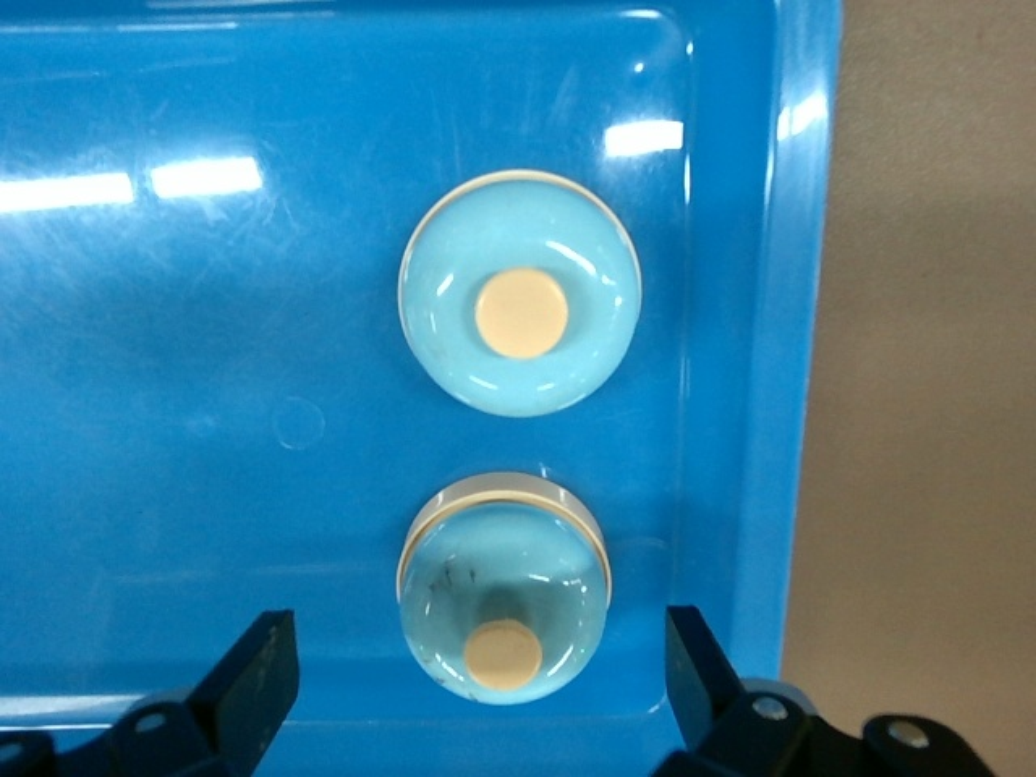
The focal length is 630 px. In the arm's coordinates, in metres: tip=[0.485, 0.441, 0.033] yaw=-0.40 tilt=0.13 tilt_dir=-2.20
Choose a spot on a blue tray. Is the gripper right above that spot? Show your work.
Blue tray: at (229, 437)
Where the gripper would land: (480, 619)
Gap right in the picture ≈ -0.076 m
Gap up in the picture ≈ 0.039 m
Picture right, in the arm's axes = (cos(yaw), sin(yaw)) = (cos(-0.40), sin(-0.40)) = (0.921, -0.389)
Picture up, in the arm's axes = (-sin(yaw), cos(yaw)) = (0.389, 0.921)
Move = gap right × picture right + gap up × picture up = -0.076 × (0.921, -0.389) + 0.039 × (0.389, 0.921) = (-0.055, 0.065) m
Target = tip + move = (0.485, 0.441) + (-0.055, 0.065) = (0.430, 0.506) m
Distance to move = √((-0.055)² + 0.065²) = 0.085 m
Lined up (within 0.02 m)? 0.085 ≥ 0.02, so no
